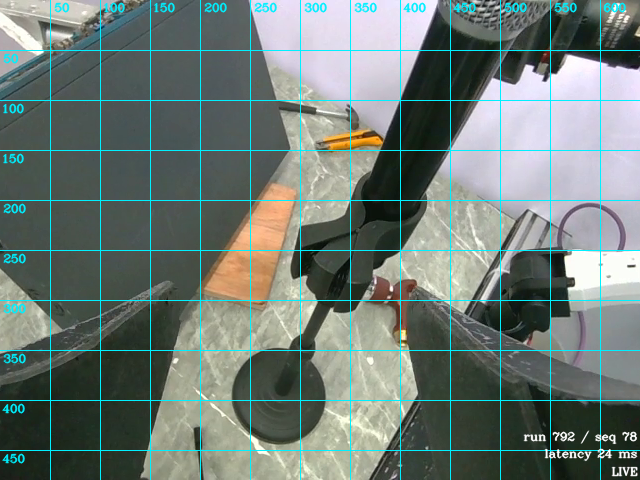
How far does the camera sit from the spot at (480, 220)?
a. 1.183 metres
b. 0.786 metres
b

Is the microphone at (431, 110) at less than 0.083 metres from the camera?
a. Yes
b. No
b

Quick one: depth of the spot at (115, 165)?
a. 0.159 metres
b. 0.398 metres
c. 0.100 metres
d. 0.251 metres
b

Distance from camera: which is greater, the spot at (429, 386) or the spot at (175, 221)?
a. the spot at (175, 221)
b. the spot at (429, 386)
a

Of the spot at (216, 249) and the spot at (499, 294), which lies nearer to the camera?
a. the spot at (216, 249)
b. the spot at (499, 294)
a

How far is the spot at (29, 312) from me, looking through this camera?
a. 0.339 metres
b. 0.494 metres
b

